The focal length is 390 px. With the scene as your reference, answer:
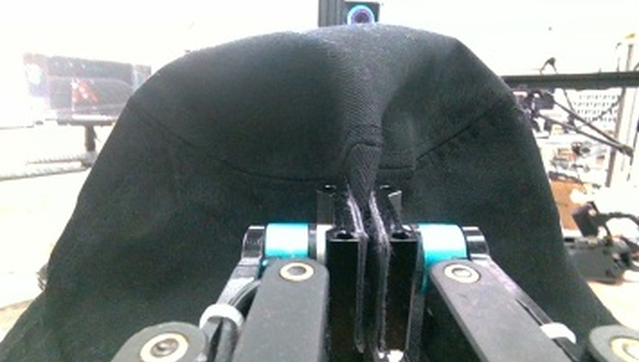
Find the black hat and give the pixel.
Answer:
[314, 139]

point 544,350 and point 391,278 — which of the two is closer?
point 544,350

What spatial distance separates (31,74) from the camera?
1606 mm

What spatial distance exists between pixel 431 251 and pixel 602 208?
1.409ft

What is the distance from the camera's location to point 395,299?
0.09 m

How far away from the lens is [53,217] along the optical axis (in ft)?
5.61

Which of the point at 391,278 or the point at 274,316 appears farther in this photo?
the point at 391,278

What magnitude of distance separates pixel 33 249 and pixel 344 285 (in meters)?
2.00

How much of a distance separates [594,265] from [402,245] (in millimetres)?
424

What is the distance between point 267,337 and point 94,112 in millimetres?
2062

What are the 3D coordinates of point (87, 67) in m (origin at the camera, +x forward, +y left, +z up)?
(1.760, 1.048, 0.512)

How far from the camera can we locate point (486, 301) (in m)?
0.07

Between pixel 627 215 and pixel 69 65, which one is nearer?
pixel 627 215

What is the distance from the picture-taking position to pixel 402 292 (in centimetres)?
8.5

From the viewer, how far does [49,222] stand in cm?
169.9

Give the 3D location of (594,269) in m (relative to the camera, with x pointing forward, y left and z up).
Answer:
(0.401, -0.286, -0.092)

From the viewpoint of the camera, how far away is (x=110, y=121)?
1.86 meters

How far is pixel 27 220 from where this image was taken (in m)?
1.63
